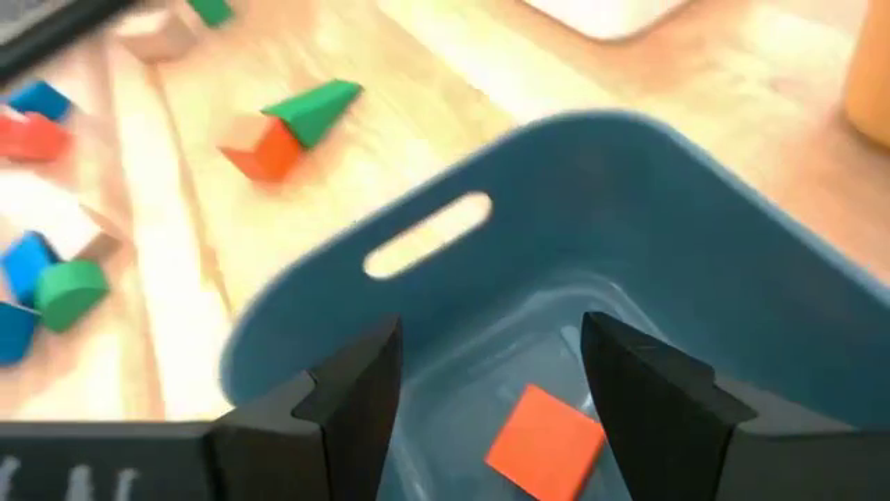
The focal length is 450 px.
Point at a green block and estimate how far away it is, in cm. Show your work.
Pixel: (73, 284)
Edges: (49, 268), (86, 312)
Apparent size = √((86 − 49)² + (312 − 268)²) = 57 px
Physical size ≈ 3.5 cm
Depth = focal length × physical size / apparent size = 450 × 3.5 / 57 = 27.6 cm
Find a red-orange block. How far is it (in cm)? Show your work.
Pixel: (548, 444)
Edges: (506, 424), (589, 474)
Apparent size = √((589 − 506)² + (474 − 424)²) = 97 px
Physical size ≈ 2.9 cm
Depth = focal length × physical size / apparent size = 450 × 2.9 / 97 = 13.5 cm
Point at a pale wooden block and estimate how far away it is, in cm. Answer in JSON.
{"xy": [153, 32], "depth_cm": 39.2}
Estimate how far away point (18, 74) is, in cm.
49.7
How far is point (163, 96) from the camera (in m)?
0.383
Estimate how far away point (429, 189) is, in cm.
13.8
